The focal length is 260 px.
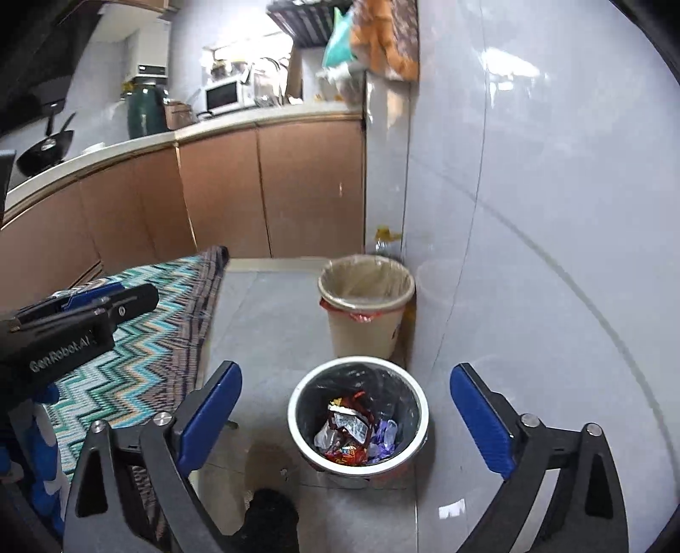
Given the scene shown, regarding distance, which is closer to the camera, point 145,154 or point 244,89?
point 145,154

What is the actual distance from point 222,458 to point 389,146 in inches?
42.42

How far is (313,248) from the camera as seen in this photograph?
1.24 meters

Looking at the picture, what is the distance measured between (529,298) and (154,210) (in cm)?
127.6

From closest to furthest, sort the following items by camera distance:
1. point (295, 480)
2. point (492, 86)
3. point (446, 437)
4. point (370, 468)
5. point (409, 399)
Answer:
1. point (492, 86)
2. point (370, 468)
3. point (446, 437)
4. point (409, 399)
5. point (295, 480)

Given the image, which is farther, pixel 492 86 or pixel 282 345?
pixel 282 345

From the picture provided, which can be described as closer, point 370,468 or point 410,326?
point 370,468

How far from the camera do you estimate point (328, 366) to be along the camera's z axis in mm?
504

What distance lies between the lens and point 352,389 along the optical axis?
1.751 feet

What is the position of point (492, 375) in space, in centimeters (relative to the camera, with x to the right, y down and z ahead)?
(16.8, 9.9, 25.5)

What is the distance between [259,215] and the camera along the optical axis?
1.15m

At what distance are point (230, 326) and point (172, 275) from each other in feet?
2.01

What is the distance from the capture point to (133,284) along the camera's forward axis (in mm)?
382

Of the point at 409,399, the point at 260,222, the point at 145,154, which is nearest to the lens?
the point at 409,399

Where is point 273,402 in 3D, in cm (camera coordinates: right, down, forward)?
(-21.5, 33.3, 70.5)

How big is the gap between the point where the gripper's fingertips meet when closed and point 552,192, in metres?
0.20

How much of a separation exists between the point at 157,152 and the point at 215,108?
71.1 cm

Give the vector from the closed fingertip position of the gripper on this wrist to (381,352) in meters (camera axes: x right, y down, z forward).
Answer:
(0.108, 0.158, 0.653)

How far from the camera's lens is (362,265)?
847 mm

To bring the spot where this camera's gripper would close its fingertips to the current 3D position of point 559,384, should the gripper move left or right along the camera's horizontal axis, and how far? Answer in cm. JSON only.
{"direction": "right", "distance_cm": 16.1}

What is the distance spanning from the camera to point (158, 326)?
0.979ft

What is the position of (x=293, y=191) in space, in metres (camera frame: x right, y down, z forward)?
(-0.230, -0.428, 1.076)

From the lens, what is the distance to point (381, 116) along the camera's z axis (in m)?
0.73

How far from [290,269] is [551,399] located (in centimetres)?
125.0

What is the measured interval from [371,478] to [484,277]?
14.09 inches

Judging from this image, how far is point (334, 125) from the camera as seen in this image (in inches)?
35.54

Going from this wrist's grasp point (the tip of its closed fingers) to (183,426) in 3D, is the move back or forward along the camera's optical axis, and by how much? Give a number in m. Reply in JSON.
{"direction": "back", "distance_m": 0.068}
